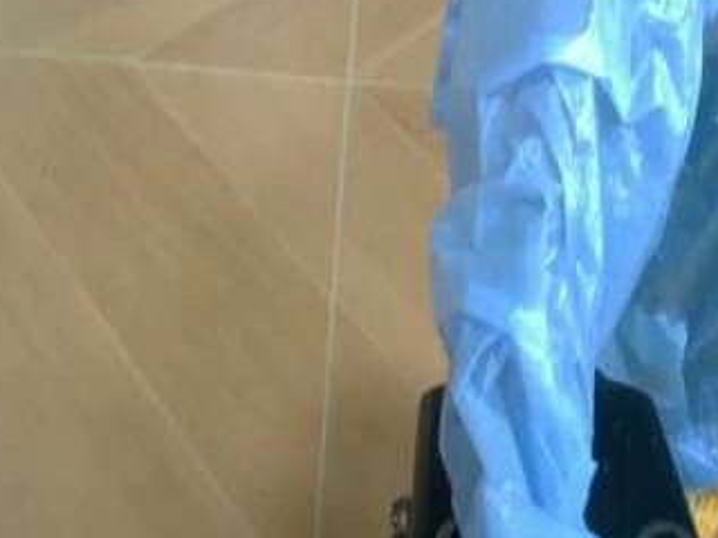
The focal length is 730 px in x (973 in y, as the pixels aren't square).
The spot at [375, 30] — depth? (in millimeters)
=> The camera is 767 mm from the spot at [375, 30].
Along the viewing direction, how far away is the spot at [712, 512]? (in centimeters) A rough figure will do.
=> 20 cm from the camera.
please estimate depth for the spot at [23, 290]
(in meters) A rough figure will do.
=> The spot at [23, 290] sits about 0.60 m away.
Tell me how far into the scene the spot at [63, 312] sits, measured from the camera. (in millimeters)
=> 595 mm.
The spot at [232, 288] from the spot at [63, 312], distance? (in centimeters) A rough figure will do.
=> Roughly 13 cm.
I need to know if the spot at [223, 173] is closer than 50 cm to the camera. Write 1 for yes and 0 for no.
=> 0
